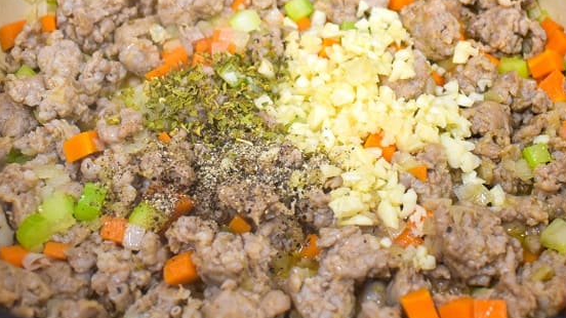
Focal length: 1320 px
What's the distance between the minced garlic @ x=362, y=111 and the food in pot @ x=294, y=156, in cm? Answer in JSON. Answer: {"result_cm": 3.1}
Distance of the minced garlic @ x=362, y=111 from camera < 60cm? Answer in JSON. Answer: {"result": true}
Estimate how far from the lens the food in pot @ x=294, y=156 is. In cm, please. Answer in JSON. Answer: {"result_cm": 41.2}
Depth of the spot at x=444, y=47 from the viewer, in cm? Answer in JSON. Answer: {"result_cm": 45.0}
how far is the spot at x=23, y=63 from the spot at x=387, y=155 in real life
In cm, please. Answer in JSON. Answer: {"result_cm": 12.9}
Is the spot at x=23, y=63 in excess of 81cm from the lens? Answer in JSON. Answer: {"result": false}
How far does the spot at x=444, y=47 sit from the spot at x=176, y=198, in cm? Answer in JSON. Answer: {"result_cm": 10.9}
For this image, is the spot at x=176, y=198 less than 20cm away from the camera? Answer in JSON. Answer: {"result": false}
